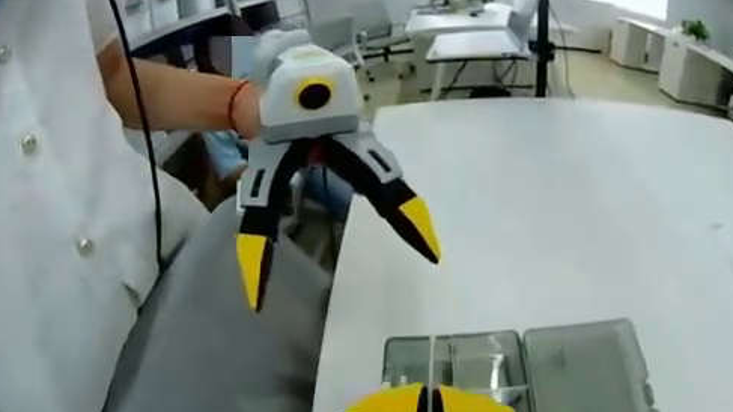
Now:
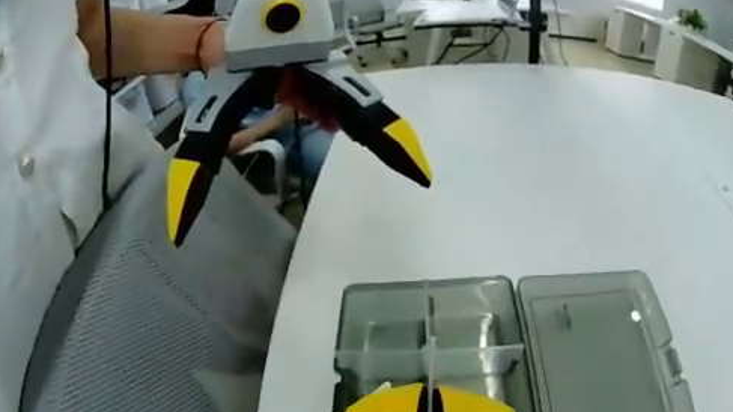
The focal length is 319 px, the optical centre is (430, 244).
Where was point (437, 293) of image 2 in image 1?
[457, 342]
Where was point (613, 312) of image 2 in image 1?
[601, 353]
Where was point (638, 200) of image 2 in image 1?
[633, 245]
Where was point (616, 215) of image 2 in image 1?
[611, 262]
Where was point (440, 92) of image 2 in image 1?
[452, 132]
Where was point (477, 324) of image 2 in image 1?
[490, 363]
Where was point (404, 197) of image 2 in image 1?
hidden
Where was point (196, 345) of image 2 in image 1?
[250, 384]
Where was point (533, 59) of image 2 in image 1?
[540, 89]
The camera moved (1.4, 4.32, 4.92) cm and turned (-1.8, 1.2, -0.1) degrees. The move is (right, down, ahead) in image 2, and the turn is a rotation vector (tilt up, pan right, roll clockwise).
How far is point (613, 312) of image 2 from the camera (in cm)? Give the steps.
In image 1: (601, 353)
Lens distortion: too large to triangulate
Depth: about 20.6 cm
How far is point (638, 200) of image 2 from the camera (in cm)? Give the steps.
In image 1: (633, 245)
Lens distortion: too large to triangulate
Depth: about 31.8 cm
